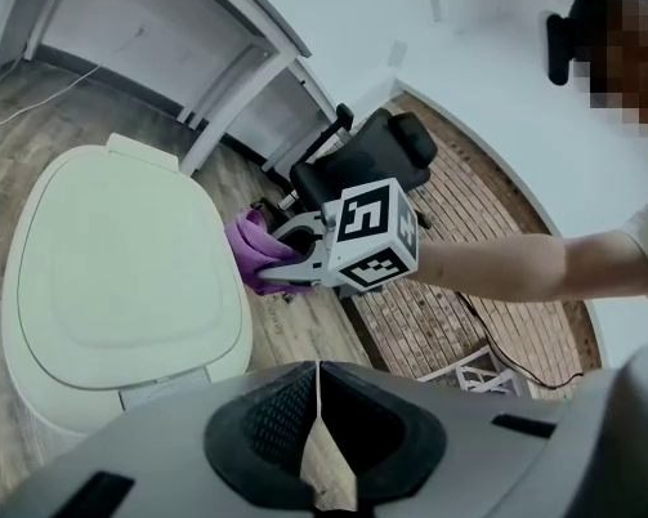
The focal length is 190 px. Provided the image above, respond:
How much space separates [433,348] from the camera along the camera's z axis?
1053 mm

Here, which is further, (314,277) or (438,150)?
(438,150)

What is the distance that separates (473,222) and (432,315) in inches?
24.80

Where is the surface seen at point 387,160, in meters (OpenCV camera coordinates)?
(0.367, -0.572, 1.053)

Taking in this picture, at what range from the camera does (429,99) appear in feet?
3.704

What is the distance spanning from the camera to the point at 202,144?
630 mm

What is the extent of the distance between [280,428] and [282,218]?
115.5 cm

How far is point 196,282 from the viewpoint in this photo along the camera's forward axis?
0.154m

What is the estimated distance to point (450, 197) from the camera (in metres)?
1.134

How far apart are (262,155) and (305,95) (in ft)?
1.989

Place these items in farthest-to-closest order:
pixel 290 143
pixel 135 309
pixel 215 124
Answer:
pixel 290 143 > pixel 215 124 > pixel 135 309

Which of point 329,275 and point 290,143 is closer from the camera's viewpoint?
point 329,275

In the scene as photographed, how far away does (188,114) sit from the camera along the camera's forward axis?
37.30 inches

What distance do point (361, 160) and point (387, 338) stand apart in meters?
1.101

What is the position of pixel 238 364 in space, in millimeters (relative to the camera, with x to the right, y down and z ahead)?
(-74, 92, 149)

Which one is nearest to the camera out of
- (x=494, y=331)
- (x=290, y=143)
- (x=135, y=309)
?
(x=135, y=309)

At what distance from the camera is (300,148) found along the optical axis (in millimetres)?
1568

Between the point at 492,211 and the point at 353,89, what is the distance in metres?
1.324

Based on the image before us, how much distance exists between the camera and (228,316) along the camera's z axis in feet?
0.540

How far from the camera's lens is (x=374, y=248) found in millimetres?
147

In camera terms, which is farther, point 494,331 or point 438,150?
point 438,150

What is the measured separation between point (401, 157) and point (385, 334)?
3.610ft

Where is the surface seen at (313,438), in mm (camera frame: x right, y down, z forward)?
(-30, 635, 540)
